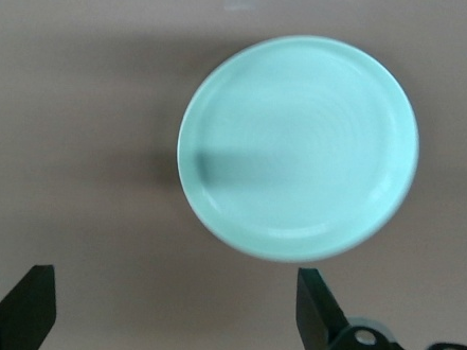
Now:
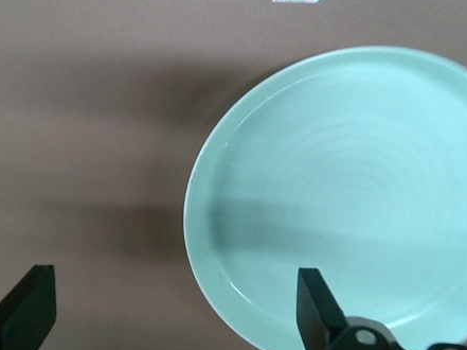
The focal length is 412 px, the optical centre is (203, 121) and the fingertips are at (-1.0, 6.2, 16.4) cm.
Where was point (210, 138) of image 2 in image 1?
[191, 105]
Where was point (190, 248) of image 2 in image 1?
[183, 183]
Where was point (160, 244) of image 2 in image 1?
[160, 177]
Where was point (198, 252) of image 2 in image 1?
[190, 187]
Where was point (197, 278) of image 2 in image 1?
[191, 204]
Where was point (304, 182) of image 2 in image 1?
[259, 131]
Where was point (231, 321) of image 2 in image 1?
[217, 232]
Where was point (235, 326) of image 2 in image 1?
[220, 235]
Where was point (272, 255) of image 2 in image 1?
[243, 184]
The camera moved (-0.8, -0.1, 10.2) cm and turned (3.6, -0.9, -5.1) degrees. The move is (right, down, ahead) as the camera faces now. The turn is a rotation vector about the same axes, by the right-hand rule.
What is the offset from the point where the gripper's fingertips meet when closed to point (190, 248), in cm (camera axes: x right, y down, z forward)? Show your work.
In image 1: (183, 183)
Lens distortion: small
With the camera's turn undone = (183, 183) rotated by (-3.6, 0.9, 5.1) degrees = (183, 208)
Disparity in y = 208 - 248 = -40 px
Pixels from centre = 208 - 121 = 87 px
Depth = (focal length * move down - pixels from centre * move ahead) / disparity = (412 * (-0.1) - 87 * 10.2) / (-40) = (-41.2 - 887.4) / (-40) = -928.6 / (-40) = 23.2 cm
Right of the camera = (x - centre x) * depth / focal length = (190 - 203) * 23.2 / 412 = -0.7 cm
Down from the camera = (y - centre y) * depth / focal length = (248 - 121) * 23.2 / 412 = 7.2 cm
From the fingertips = (right, down, depth) - fingertips = (-0.7, 7.2, 23.2) - (-1.0, 6.2, 16.4) = (0.3, 1.0, 6.8) cm
Would the fingertips close on that exact spot? no
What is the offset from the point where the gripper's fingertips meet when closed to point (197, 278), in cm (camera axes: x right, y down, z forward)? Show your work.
In image 1: (191, 204)
Lens distortion: small
With the camera's turn undone = (191, 204) rotated by (-3.6, 0.9, 5.1) degrees = (189, 230)
Disparity in y = 230 - 278 = -48 px
Pixels from centre = 230 - 121 = 109 px
Depth = (focal length * move down - pixels from centre * move ahead) / disparity = (412 * (-0.1) - 109 * 10.2) / (-48) = (-41.2 - 1111.8) / (-48) = -1153 / (-48) = 24.0 cm
Right of the camera = (x - centre x) * depth / focal length = (197 - 203) * 24.0 / 412 = -0.3 cm
Down from the camera = (y - centre y) * depth / focal length = (278 - 121) * 24.0 / 412 = 9.1 cm
From the fingertips = (right, down, depth) - fingertips = (-0.3, 9.1, 24.0) - (-1.0, 6.2, 16.4) = (0.7, 2.9, 7.6) cm
Would the fingertips close on that exact spot? no
